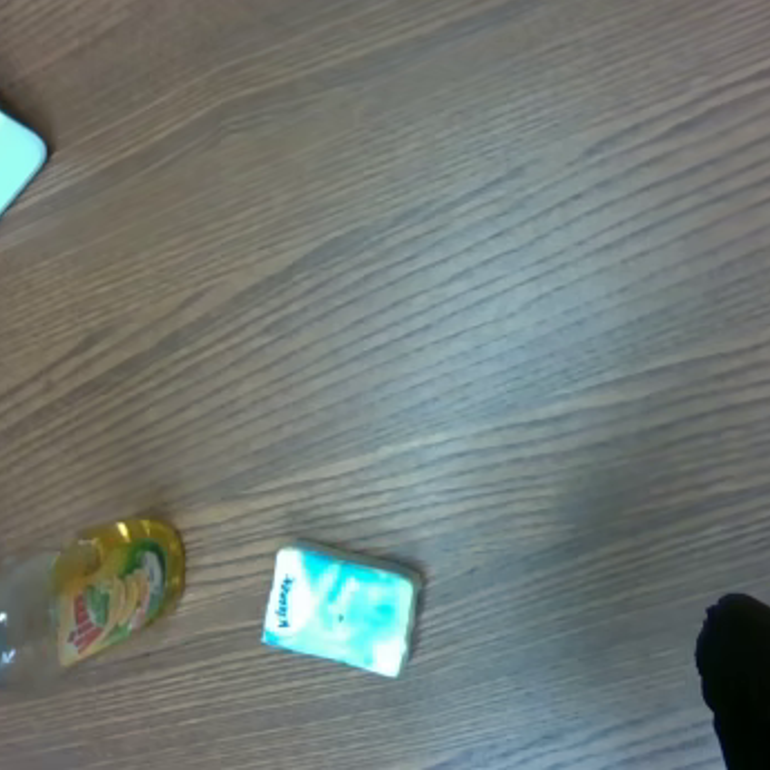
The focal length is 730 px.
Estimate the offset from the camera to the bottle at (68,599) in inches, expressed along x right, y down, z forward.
(-5.1, 4.1, 12.6)

